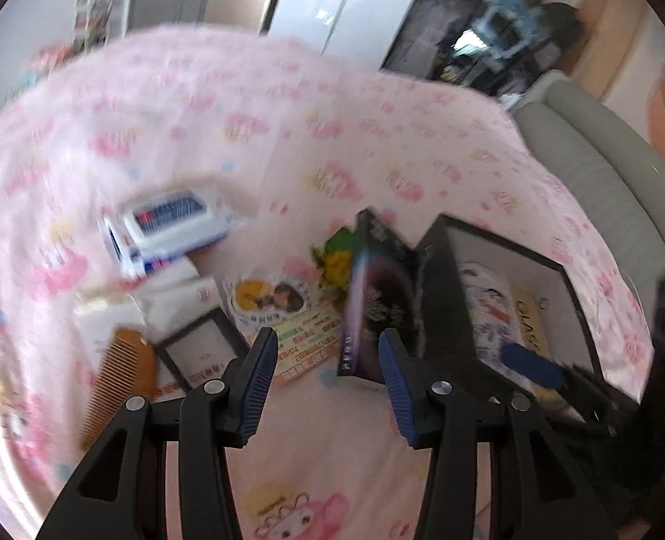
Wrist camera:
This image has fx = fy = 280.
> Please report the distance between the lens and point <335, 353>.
Its depth is about 0.262 m.
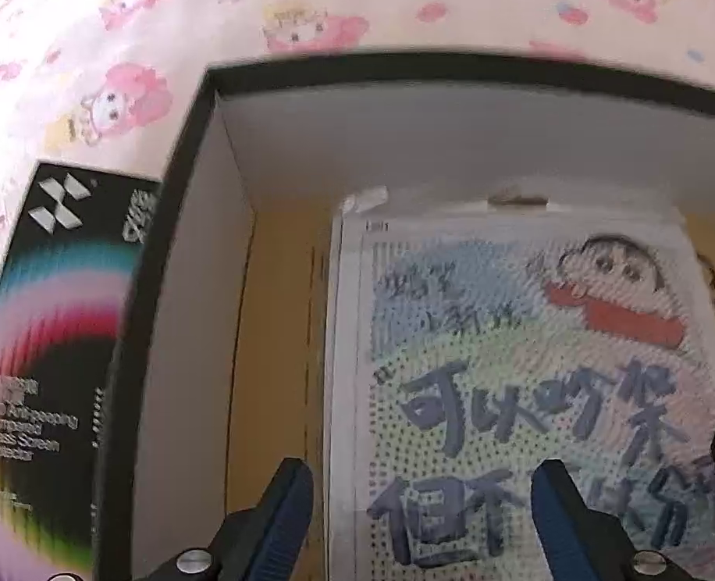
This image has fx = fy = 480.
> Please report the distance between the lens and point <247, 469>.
Its depth is about 0.173 m.
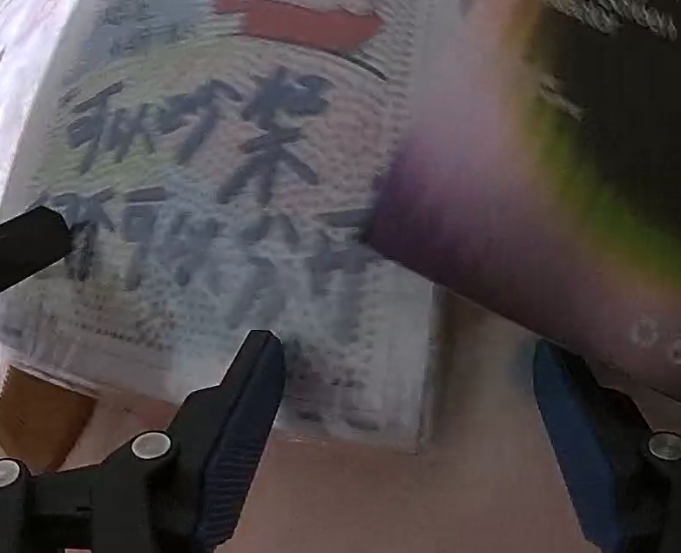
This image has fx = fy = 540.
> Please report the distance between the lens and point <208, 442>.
Its depth is about 0.086 m.
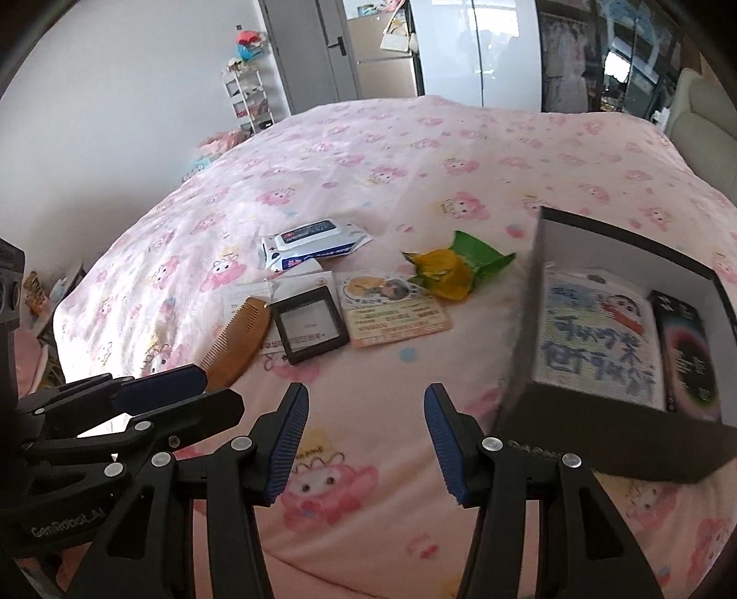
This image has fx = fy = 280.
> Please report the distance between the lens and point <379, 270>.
Its depth is about 0.359 m.
